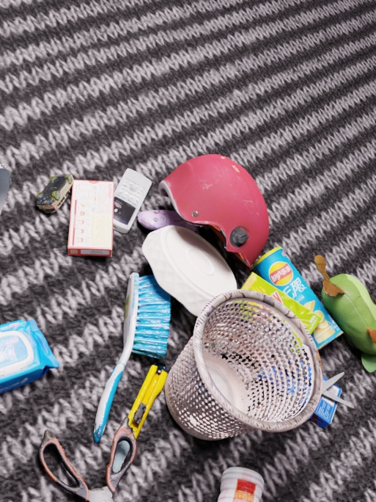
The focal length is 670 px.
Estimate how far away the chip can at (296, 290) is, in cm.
132.4
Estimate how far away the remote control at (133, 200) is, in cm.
129.3
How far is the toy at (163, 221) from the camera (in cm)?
129.0
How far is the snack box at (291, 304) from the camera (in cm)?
126.5
